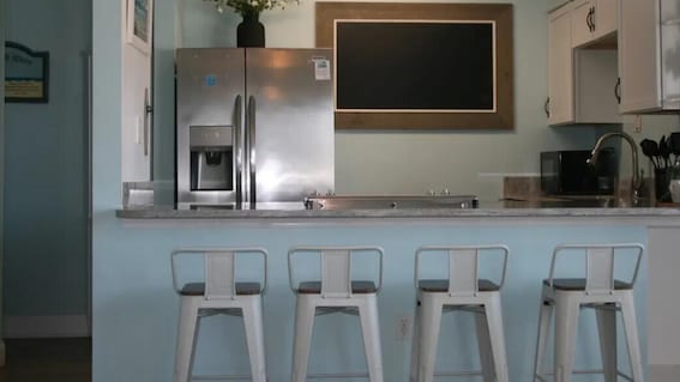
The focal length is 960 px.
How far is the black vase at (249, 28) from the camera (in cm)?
582.4
